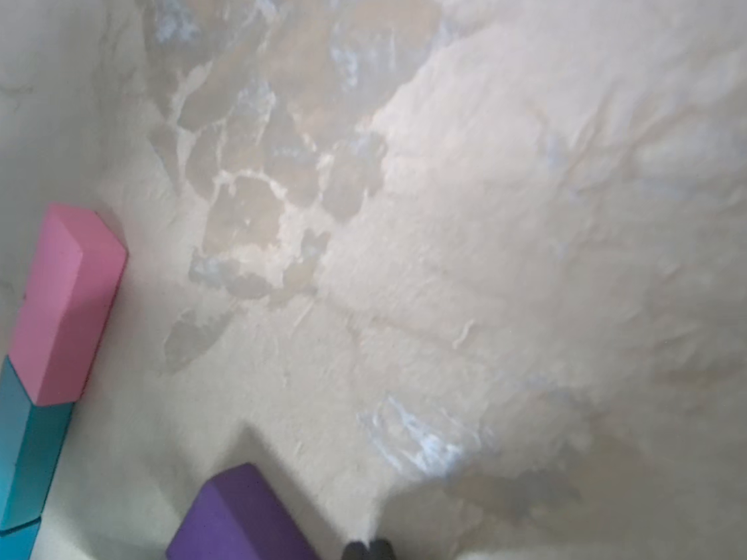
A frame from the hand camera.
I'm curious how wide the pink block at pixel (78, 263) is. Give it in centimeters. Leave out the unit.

3.0

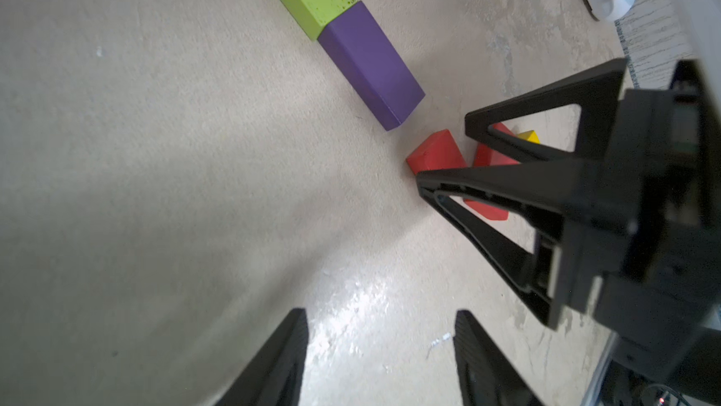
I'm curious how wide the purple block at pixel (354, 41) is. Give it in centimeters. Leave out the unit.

3.1

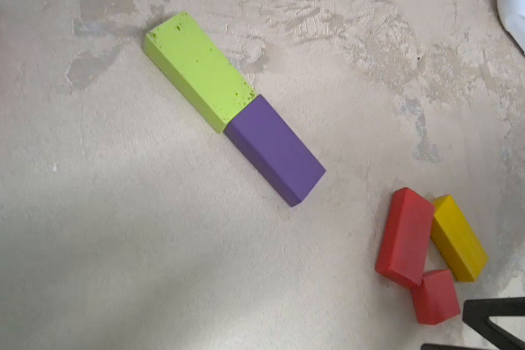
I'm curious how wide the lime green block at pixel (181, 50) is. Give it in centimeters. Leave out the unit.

3.2

